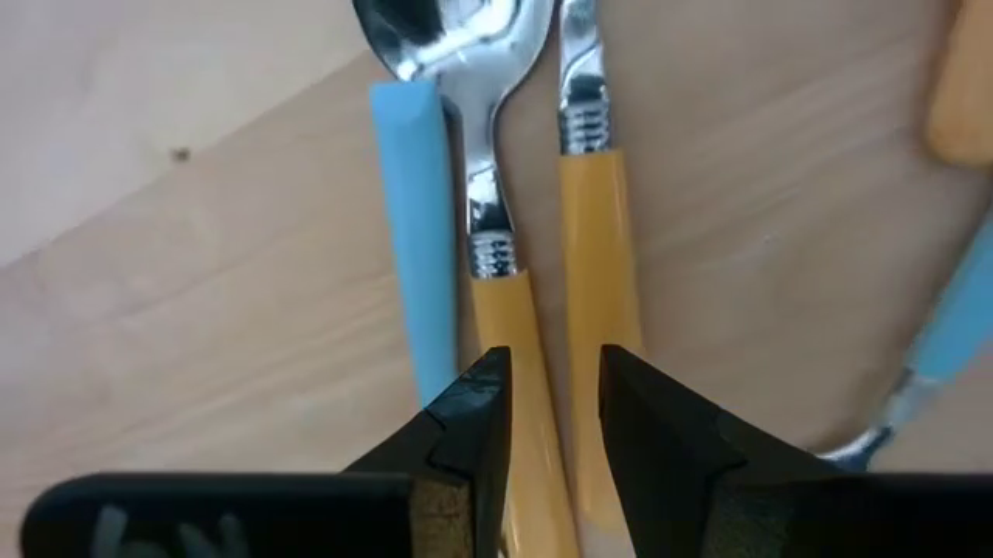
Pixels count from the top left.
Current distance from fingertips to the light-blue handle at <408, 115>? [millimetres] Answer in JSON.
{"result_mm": 62}
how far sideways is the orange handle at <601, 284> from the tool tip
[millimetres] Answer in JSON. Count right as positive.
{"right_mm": 12}
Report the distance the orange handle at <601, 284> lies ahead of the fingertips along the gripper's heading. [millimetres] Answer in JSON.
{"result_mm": 6}
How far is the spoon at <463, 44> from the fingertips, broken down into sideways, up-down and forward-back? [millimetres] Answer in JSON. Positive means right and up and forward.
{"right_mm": -18, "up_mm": 66, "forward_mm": 16}
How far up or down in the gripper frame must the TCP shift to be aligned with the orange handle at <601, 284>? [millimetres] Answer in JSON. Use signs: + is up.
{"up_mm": 18}
